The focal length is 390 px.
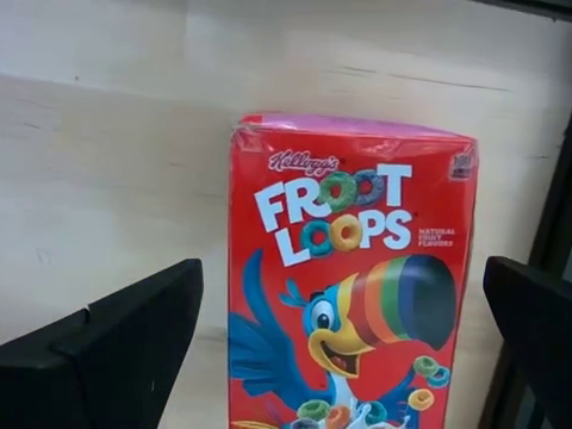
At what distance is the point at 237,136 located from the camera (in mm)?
108

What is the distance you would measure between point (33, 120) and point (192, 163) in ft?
0.188

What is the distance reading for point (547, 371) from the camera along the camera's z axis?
8.0cm

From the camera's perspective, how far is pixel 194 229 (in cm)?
15.5

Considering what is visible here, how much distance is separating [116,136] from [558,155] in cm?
17.2

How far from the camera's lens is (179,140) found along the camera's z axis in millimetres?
147

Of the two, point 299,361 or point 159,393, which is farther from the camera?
point 299,361

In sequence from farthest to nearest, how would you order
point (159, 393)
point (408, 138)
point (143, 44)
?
1. point (143, 44)
2. point (408, 138)
3. point (159, 393)

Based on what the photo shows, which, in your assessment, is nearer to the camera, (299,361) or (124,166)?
(299,361)

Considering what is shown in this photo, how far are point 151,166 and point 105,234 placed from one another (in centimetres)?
3.3

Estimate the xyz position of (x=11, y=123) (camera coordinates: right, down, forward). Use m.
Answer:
(-0.098, -0.033, 0.146)

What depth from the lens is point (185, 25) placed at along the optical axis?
0.137 meters

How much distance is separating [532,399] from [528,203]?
3.42 inches

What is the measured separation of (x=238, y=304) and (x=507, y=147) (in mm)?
118

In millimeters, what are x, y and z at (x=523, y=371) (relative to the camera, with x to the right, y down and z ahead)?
(57, 38, 88)

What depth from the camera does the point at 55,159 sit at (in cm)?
14.9

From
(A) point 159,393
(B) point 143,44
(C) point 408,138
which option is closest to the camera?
(A) point 159,393

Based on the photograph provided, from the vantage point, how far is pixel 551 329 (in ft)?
0.257

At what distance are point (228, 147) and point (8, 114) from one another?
0.078 meters

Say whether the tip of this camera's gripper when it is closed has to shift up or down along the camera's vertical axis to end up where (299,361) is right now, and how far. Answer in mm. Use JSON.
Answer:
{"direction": "down", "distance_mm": 29}

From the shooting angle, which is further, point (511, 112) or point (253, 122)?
point (511, 112)

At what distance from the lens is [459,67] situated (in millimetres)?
139

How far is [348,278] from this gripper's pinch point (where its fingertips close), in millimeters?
9

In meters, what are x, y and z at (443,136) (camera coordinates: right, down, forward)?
(0.045, -0.022, 0.108)

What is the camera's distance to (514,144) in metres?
0.146

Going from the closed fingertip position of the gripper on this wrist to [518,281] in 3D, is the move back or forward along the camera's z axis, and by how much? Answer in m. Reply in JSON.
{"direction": "back", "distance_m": 0.020}

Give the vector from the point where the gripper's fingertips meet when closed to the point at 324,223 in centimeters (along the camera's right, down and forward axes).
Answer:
(-0.8, -1.5, 0.5)
